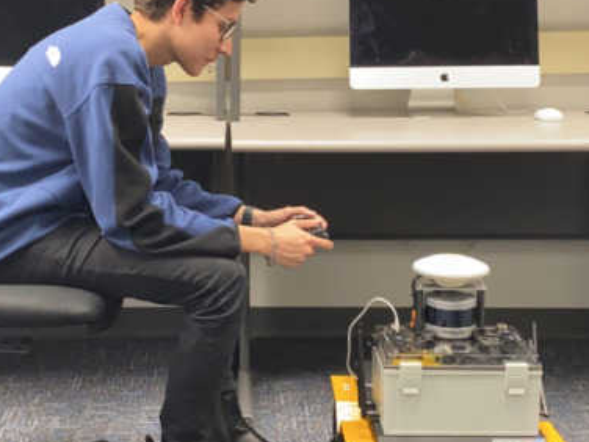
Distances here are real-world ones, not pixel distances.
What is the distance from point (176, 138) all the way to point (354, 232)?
2.57ft

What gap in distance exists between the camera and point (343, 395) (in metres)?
1.91

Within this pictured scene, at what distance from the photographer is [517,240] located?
112 inches

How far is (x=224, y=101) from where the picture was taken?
2449mm

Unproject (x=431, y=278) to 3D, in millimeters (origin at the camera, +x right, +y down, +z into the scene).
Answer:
(244, 102, 1766)

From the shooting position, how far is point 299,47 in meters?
2.70

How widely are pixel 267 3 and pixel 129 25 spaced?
46.2 inches

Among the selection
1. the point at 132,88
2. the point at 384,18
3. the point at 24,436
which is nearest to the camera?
the point at 132,88

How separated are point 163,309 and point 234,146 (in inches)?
34.3

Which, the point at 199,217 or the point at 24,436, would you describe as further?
the point at 24,436

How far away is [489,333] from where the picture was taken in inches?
71.5

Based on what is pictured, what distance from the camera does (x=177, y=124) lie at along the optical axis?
2.41 m

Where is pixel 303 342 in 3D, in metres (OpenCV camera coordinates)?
(0.02, 0.35, 2.80)

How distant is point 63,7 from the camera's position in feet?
8.05

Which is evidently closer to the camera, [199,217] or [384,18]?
[199,217]

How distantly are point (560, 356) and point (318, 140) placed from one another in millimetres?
1050

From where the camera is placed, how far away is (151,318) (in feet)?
9.24

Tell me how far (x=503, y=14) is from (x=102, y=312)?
148 cm

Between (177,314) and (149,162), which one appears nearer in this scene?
(149,162)

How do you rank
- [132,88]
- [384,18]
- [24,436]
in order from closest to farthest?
[132,88]
[24,436]
[384,18]

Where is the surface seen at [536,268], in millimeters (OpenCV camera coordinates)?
(696, 137, 2870)

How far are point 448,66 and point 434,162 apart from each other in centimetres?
29

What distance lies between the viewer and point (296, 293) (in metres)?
2.84
